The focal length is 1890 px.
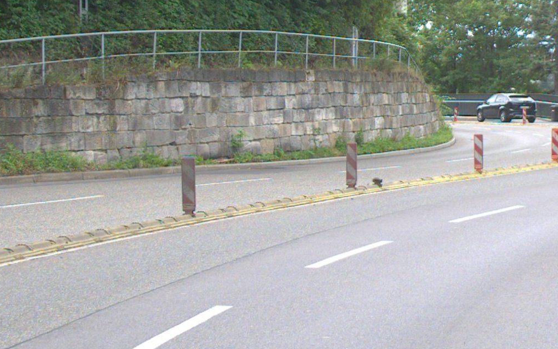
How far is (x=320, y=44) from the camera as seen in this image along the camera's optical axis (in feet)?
158

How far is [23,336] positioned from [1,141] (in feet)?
64.3

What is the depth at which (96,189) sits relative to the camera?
92.8 feet

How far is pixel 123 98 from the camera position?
113ft

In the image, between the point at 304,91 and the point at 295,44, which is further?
the point at 295,44

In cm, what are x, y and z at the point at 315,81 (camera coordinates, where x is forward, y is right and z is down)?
(4251, 83, -207)

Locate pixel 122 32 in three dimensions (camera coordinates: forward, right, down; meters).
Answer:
(38.14, -3.16, -2.85)

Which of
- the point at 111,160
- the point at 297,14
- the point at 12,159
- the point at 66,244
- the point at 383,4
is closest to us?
the point at 66,244

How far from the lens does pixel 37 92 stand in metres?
32.0

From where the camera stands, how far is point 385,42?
5619 centimetres

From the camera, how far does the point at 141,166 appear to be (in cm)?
3422

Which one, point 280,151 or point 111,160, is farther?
point 280,151

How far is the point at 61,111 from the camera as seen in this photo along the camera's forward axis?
32676 millimetres

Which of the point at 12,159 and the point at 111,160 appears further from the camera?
the point at 111,160

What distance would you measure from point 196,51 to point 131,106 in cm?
595

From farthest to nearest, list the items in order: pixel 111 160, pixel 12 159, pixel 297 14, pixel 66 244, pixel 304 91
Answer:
pixel 297 14
pixel 304 91
pixel 111 160
pixel 12 159
pixel 66 244

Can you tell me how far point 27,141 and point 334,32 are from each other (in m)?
18.9

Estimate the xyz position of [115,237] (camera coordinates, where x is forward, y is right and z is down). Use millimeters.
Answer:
(18476, -1595, 611)

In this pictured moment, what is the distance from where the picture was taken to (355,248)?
59.4ft

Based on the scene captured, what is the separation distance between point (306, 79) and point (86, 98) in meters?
9.49

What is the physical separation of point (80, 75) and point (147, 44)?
512cm

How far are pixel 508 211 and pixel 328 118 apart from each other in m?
19.9

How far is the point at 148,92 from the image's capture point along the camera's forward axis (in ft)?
116
